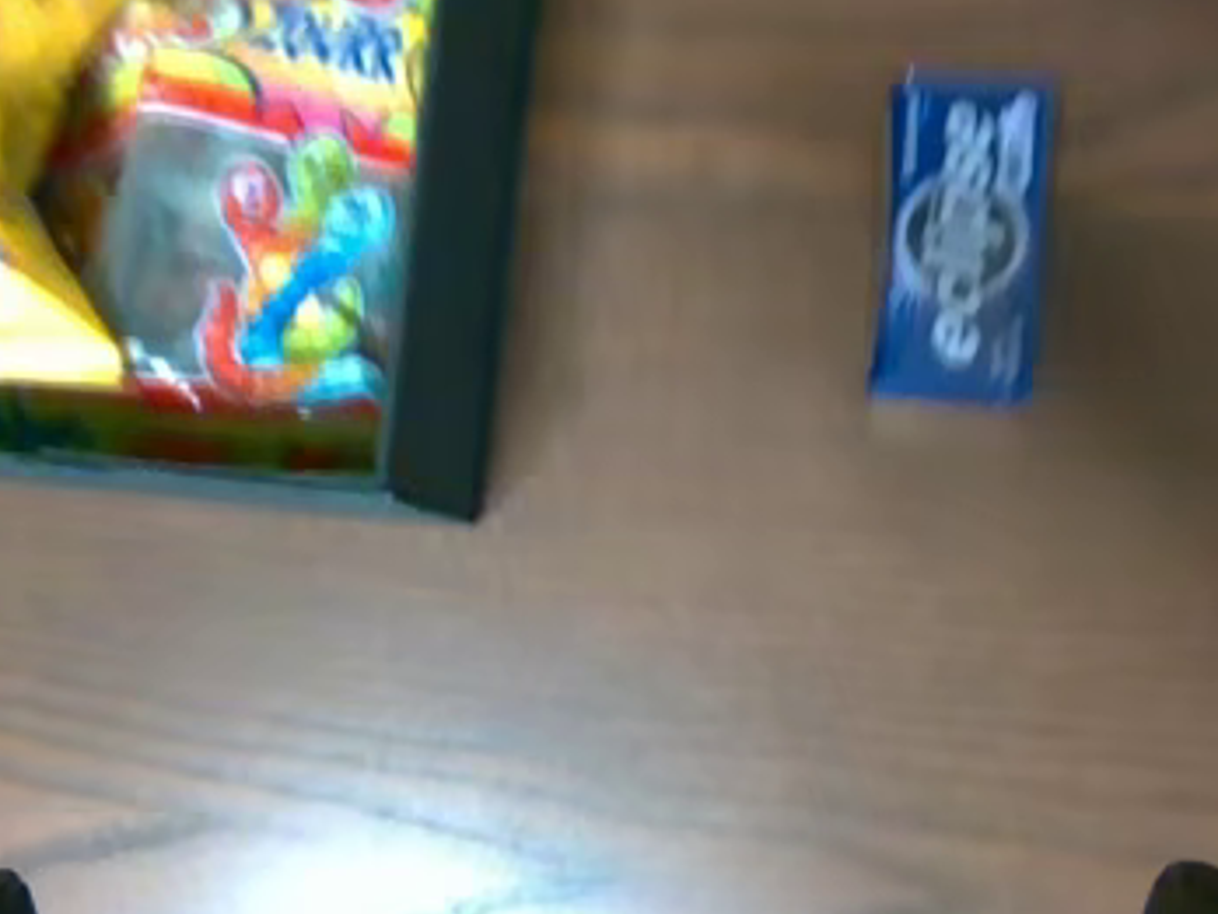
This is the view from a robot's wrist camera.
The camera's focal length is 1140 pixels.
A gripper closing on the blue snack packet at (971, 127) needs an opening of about 3.6 cm.
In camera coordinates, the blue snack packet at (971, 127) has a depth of 27.2 cm.
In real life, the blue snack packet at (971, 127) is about 7.7 cm long.
